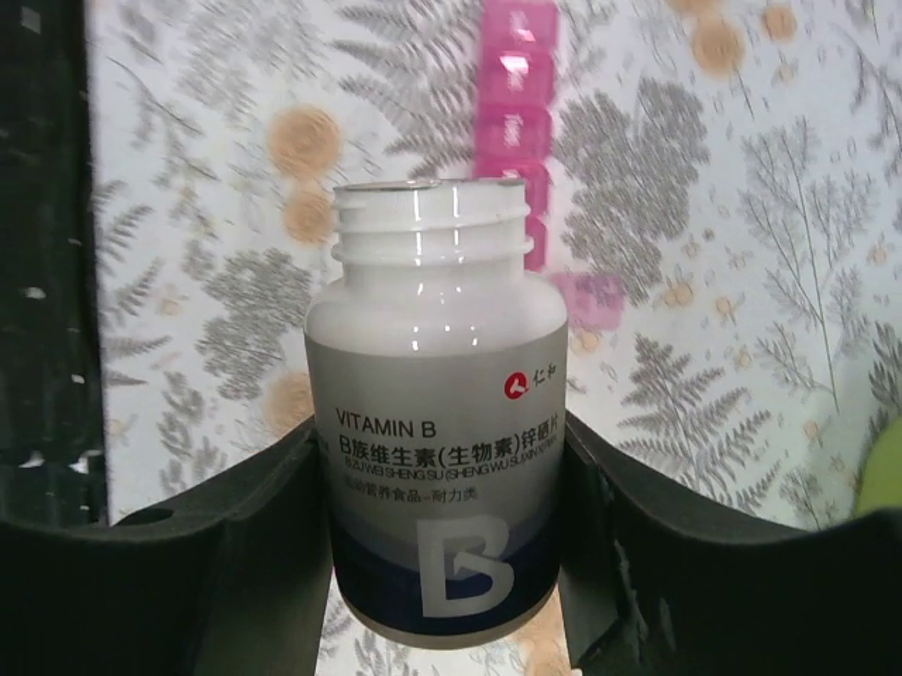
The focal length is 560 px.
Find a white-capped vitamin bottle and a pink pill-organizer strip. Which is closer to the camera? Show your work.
White-capped vitamin bottle: at (437, 341), depth ≈ 8.6 cm
Pink pill-organizer strip: at (515, 97), depth ≈ 28.3 cm
Depths: 8.6 < 28.3
Closer to the camera: white-capped vitamin bottle
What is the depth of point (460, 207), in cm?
8.6
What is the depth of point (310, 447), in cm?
10.9
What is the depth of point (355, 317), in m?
0.090
